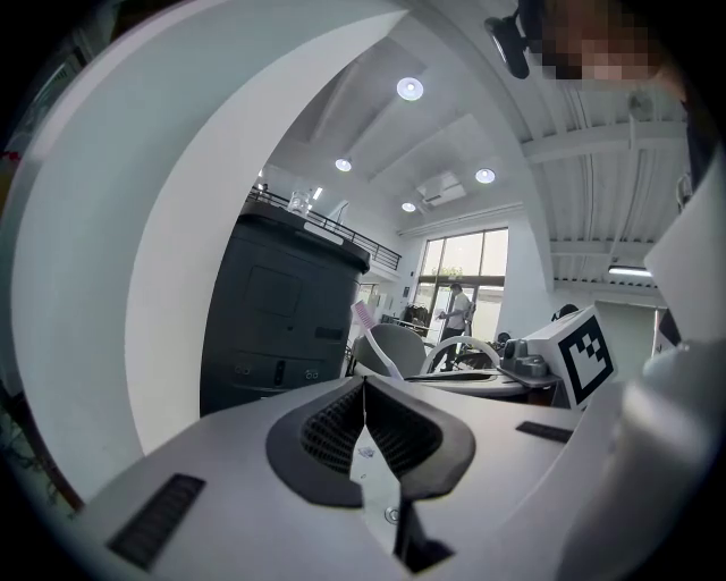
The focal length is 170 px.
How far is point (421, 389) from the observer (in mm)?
84

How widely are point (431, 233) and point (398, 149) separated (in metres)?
3.335

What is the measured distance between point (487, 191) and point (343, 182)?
467.5 cm

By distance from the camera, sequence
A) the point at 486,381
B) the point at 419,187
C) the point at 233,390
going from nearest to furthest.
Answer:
the point at 486,381 < the point at 233,390 < the point at 419,187

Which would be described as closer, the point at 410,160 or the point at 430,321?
the point at 410,160

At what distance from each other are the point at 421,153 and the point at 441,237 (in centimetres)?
306.0

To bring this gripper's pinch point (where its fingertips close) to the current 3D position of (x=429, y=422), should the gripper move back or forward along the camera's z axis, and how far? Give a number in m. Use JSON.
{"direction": "back", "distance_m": 0.054}

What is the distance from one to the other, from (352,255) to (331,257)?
68 millimetres

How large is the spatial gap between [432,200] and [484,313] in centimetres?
380.2

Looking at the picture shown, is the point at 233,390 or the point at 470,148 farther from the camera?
the point at 470,148

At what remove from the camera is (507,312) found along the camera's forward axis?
3550 mm

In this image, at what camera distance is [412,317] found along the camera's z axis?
595.4cm

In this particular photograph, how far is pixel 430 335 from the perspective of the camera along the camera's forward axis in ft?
17.675

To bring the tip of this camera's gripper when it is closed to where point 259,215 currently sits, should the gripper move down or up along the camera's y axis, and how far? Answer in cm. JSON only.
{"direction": "up", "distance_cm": 25.3}

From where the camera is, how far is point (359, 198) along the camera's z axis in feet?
18.571

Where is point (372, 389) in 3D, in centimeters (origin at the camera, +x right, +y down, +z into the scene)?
(0.6, 5.9, 9.5)

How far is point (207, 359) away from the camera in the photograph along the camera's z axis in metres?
0.372

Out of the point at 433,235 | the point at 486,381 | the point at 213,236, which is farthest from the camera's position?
the point at 433,235

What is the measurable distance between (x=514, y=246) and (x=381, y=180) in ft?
14.968

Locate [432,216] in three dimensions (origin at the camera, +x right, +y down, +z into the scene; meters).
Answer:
(2.581, -2.773, 5.701)

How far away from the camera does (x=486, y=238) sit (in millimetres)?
4621

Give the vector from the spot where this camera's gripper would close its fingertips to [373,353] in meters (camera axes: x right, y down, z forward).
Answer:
(0.053, 0.267, 0.751)

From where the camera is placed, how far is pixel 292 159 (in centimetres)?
445.0

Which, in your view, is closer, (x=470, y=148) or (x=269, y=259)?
(x=269, y=259)

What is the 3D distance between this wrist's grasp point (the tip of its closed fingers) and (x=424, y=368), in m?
0.337

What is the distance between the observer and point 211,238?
18.8 cm

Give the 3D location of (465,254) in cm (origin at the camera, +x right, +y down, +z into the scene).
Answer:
(344.4, -124.1, 513.3)
